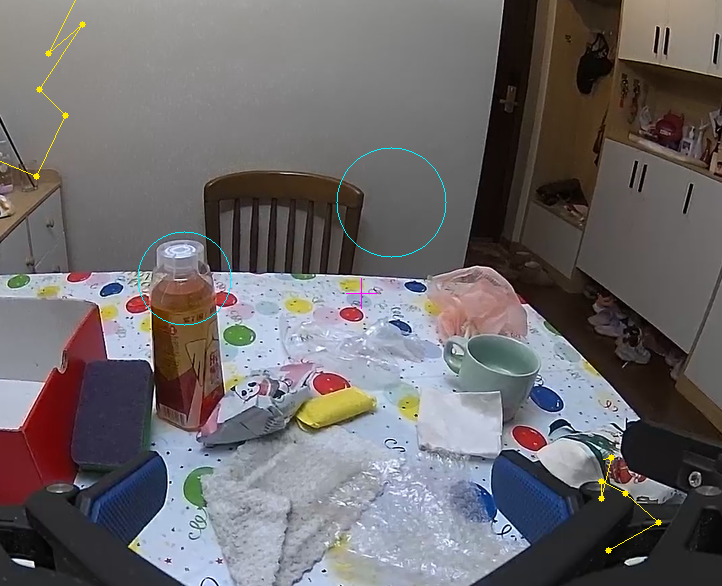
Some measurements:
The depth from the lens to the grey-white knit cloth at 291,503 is 40 cm.
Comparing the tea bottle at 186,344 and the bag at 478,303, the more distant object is the bag.
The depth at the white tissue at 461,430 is 50 cm.
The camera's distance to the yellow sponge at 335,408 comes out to 51 cm.
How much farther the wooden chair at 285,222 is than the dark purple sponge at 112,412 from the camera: 104 cm.
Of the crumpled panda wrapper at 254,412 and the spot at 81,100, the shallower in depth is the crumpled panda wrapper at 254,412.
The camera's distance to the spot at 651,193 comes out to 215 cm.
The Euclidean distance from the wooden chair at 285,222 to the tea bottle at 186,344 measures 105 cm.
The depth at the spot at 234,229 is 142 cm.
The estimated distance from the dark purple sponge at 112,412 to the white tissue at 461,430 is 34 cm.
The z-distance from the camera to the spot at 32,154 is 117 cm.
